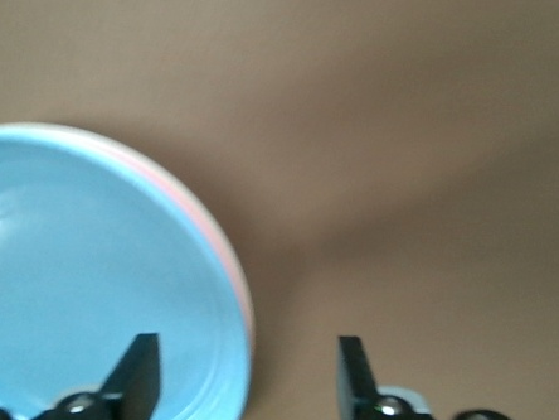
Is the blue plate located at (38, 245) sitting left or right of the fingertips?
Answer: Pretty sure it's left.
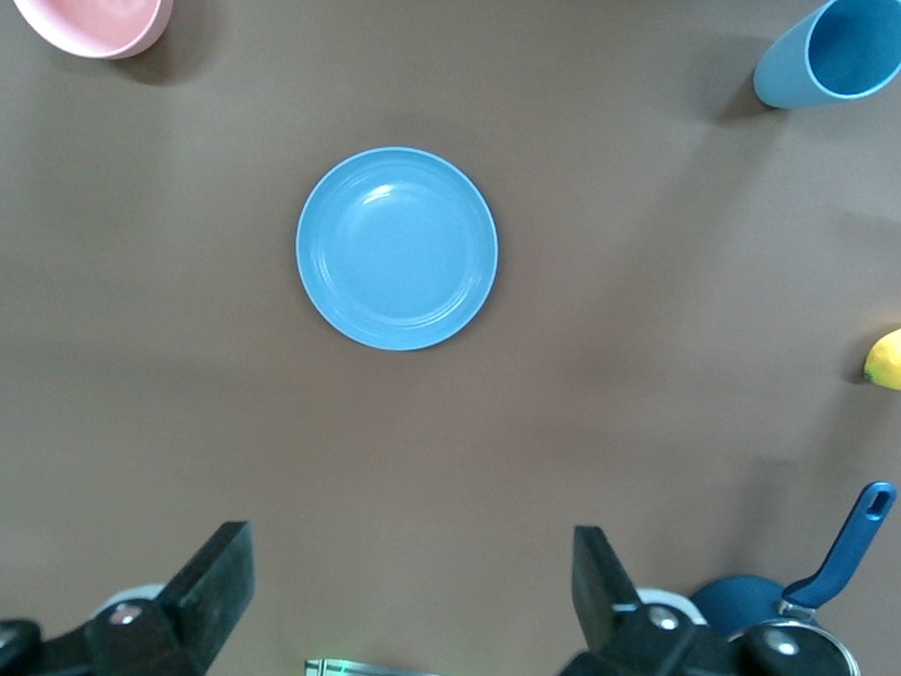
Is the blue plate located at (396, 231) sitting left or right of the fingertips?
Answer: Pretty sure it's left.
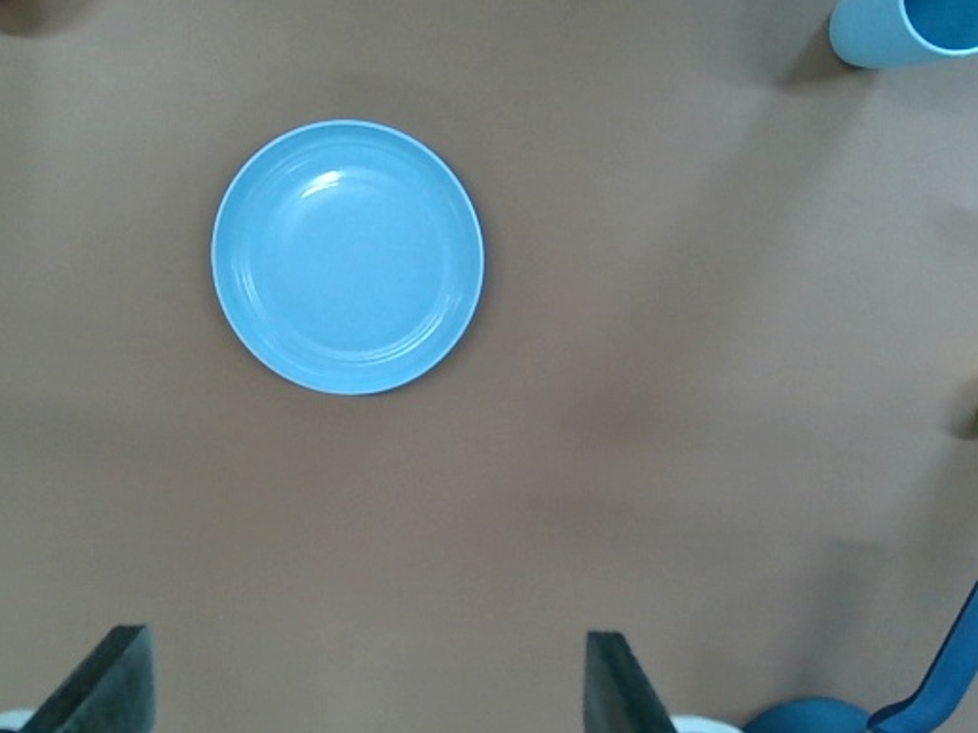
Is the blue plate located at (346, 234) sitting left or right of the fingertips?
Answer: Pretty sure it's left.
